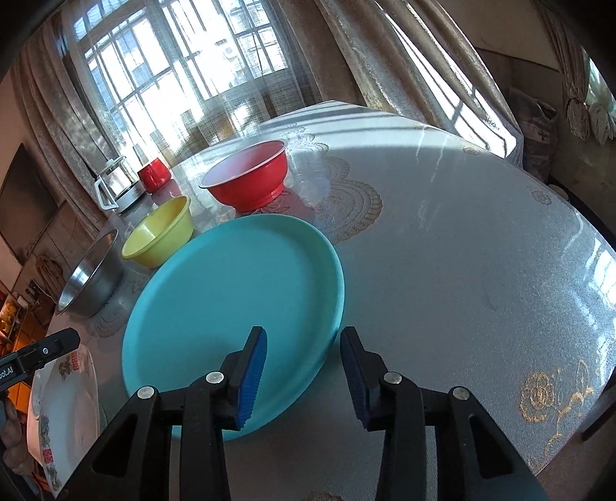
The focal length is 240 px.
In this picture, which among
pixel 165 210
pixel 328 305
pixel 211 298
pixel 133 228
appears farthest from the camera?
pixel 133 228

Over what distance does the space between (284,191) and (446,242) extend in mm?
195

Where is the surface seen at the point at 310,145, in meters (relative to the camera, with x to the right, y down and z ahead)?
(0.014, -0.219, 0.377)

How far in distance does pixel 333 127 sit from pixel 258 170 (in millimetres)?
300

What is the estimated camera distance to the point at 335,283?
0.147 metres

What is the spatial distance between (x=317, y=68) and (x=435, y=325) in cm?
102.6

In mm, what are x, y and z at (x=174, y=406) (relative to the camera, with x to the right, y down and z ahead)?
(-43, 46, 62)

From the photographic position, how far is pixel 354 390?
0.268ft

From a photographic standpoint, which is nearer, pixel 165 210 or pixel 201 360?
pixel 201 360

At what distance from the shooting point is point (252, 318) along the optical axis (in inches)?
6.28

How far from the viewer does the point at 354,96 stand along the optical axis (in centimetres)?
78.7

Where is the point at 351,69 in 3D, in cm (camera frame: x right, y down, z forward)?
(19.6, -80.0, 68.1)

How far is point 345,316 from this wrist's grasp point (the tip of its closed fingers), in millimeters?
30

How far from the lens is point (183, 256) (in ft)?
0.778

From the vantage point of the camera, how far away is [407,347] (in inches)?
4.59

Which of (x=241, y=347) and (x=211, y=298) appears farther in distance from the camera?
(x=211, y=298)

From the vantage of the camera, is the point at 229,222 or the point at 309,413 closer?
the point at 309,413

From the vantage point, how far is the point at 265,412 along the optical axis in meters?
0.106

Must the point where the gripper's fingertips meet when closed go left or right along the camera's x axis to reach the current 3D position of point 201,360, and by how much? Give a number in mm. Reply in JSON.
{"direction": "left", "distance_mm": 72}

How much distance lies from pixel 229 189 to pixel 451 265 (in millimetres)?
217

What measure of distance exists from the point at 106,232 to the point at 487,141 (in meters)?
1.579

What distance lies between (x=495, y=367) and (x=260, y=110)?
1185 mm

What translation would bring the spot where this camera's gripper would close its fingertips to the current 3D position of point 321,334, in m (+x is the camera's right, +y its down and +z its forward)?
(0.009, 0.001, 0.002)

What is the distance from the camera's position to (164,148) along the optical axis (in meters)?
0.899

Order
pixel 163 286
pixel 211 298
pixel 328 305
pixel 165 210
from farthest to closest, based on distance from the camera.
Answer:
pixel 165 210, pixel 163 286, pixel 211 298, pixel 328 305

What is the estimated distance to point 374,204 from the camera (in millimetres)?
208

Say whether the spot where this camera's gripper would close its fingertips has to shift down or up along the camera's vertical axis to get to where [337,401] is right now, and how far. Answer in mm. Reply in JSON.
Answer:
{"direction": "down", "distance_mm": 33}
